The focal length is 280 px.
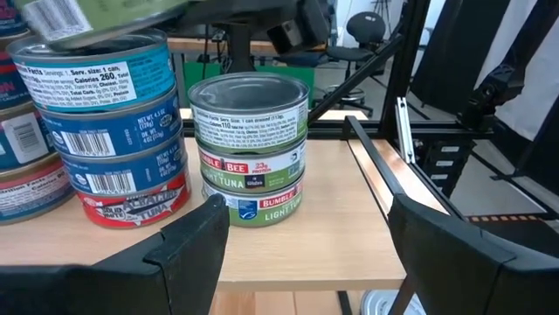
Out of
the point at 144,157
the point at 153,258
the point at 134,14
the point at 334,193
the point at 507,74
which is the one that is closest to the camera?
the point at 153,258

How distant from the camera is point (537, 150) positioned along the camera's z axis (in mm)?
2110

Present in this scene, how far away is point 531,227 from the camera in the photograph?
1721mm

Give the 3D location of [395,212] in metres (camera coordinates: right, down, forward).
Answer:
(0.040, 0.018, 0.101)

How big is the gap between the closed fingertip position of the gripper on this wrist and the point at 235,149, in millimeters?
104

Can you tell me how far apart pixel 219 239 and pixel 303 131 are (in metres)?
0.142

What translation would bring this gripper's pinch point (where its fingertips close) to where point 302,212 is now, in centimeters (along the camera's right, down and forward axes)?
(0.9, 2.8, 15.0)

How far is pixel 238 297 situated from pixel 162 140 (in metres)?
0.242

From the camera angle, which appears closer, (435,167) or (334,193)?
(334,193)

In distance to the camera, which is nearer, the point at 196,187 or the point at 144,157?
the point at 144,157

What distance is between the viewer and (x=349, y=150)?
0.363 meters

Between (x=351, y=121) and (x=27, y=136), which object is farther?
(x=351, y=121)

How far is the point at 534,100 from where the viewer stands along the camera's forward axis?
2198mm

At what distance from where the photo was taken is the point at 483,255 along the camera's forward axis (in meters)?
0.062

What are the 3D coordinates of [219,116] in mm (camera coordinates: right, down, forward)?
(-41, -29, 188)

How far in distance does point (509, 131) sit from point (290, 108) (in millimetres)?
2988

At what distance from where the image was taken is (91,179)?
0.202 metres

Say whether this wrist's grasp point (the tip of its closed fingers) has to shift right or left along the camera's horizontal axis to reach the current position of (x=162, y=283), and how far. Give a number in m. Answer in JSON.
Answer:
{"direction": "left", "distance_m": 0.035}

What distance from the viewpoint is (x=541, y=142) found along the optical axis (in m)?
2.080

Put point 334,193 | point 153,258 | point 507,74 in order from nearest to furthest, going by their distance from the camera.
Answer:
point 153,258
point 334,193
point 507,74

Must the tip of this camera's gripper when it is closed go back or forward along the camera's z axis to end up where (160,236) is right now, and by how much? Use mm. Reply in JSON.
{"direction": "back", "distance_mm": 38}

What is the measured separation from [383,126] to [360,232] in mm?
570

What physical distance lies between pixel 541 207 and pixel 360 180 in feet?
7.615

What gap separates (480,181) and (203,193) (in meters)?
2.503

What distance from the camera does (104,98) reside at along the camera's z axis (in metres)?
0.172

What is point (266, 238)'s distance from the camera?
230 mm

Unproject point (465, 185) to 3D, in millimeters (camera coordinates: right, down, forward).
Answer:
(1373, 182, 2103)
